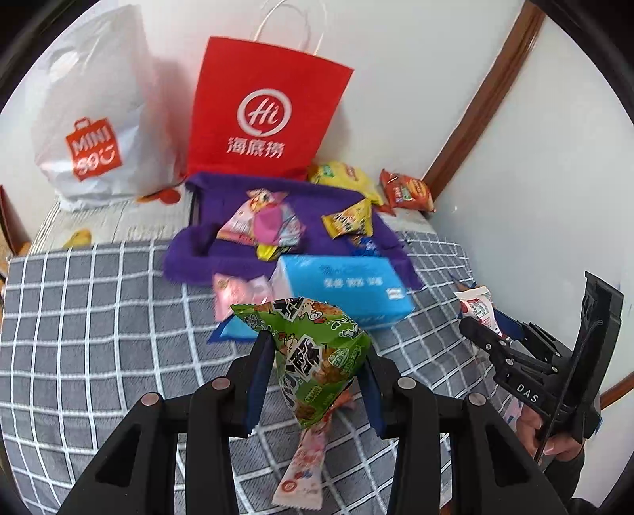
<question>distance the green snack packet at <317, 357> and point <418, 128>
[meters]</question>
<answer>approx 0.677 m</answer>
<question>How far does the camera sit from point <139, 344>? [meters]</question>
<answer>Looks like 0.194 m.</answer>
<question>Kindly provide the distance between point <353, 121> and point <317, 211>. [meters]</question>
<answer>Approximately 0.255 m.</answer>
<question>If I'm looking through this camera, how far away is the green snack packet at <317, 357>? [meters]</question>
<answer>Estimated at 0.098 m.</answer>
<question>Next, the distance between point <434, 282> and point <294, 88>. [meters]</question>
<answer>It's about 0.421 m.</answer>
